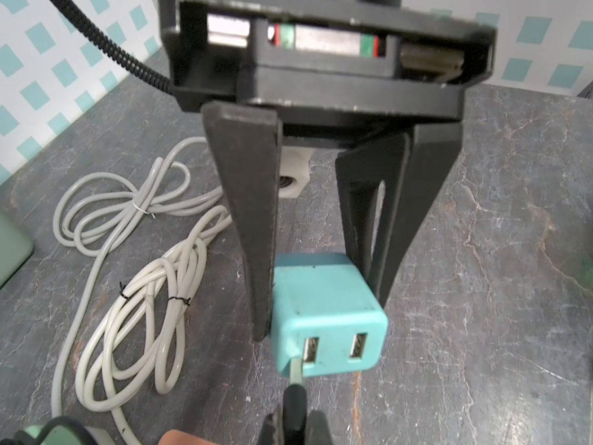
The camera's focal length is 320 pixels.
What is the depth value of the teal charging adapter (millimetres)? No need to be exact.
108 millimetres
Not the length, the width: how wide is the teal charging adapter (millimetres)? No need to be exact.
40 millimetres
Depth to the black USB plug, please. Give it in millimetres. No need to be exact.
93 millimetres
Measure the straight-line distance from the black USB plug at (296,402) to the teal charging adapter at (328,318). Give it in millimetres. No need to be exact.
28 millimetres
